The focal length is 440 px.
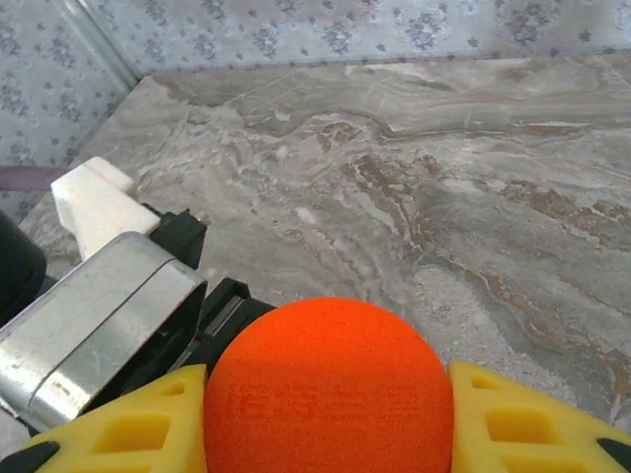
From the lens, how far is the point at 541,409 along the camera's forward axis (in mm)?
70

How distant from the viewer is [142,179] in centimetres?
58.5

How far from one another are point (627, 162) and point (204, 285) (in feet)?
1.335

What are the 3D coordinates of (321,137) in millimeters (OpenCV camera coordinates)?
(7, -119, 518)

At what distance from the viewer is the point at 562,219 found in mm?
360

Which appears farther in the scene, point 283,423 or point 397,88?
point 397,88

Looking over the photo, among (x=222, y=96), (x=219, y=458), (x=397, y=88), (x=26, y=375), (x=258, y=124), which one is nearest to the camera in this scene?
(x=219, y=458)

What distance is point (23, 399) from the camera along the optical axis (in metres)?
0.080

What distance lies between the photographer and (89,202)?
0.114 metres

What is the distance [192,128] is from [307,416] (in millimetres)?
604

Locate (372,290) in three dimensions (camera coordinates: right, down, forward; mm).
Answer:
(50, 47, 379)

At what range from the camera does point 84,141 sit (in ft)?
2.477

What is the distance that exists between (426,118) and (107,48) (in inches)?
23.23

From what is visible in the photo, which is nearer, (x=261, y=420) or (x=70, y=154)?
(x=261, y=420)

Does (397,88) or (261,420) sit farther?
(397,88)

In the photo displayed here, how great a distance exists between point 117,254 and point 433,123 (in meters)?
0.432

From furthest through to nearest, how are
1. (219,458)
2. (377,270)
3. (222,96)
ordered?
(222,96) > (377,270) > (219,458)

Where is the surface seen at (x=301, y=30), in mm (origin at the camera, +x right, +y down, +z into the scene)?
(-19, -283, 587)

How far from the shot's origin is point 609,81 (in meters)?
0.429

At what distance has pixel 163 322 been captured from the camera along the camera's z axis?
93 mm

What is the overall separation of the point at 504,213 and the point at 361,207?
0.134 meters

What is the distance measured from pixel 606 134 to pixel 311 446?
0.442 m

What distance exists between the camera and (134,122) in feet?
2.237
